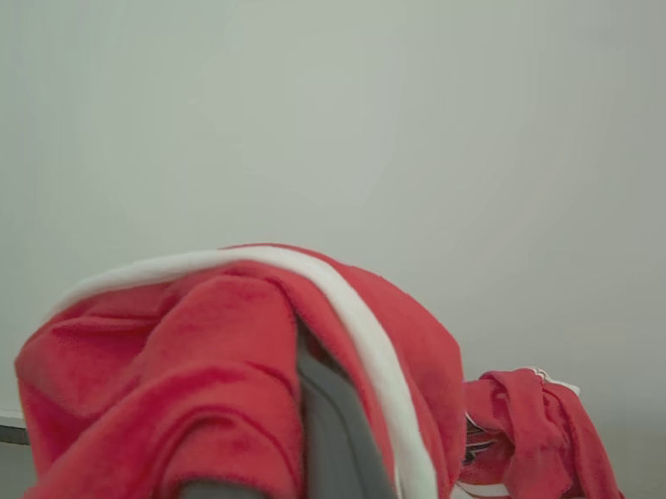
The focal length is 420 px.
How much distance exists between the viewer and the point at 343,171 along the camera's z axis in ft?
2.137

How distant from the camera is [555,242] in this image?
723 mm

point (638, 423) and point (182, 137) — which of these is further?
point (638, 423)

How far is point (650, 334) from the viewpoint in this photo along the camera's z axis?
2.598 feet

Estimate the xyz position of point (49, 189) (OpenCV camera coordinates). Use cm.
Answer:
(-43.3, -9.4, 60.1)

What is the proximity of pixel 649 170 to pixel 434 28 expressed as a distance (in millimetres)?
421

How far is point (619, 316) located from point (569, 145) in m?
0.330

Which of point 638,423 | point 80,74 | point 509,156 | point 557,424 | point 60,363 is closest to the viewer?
point 60,363

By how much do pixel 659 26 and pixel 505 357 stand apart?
56.9 centimetres

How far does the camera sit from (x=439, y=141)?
25.97 inches

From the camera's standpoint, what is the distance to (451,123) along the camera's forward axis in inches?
25.82

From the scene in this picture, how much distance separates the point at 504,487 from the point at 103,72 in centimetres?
68.3

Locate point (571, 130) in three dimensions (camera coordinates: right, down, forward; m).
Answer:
(0.365, -0.183, 0.681)

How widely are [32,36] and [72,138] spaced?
14.3 centimetres

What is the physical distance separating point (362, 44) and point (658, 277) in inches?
25.56

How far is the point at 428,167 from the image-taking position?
2.185 ft

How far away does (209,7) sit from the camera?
1.895ft

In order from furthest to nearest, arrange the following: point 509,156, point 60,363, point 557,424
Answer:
point 509,156 > point 557,424 > point 60,363

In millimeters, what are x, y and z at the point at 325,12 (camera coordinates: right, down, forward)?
(-13, -329, 600)

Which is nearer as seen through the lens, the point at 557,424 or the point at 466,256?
the point at 557,424

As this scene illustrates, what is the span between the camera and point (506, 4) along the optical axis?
629 mm

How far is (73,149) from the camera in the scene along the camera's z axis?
1.947ft

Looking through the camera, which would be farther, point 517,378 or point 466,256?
point 466,256
